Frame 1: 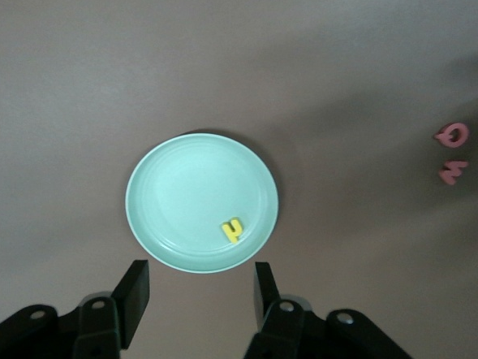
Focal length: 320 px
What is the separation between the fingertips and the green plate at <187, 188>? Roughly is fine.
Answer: 11 inches
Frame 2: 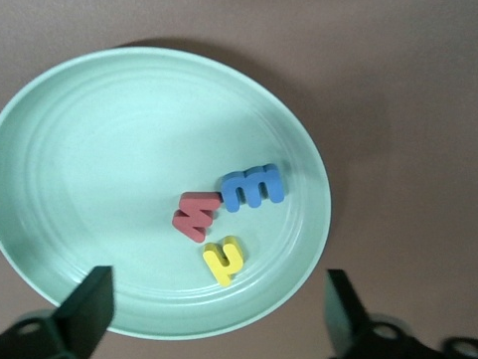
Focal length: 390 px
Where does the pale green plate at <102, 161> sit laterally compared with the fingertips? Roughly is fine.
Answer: left by 3 inches
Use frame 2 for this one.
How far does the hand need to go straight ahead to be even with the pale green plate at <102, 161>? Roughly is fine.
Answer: 3 inches
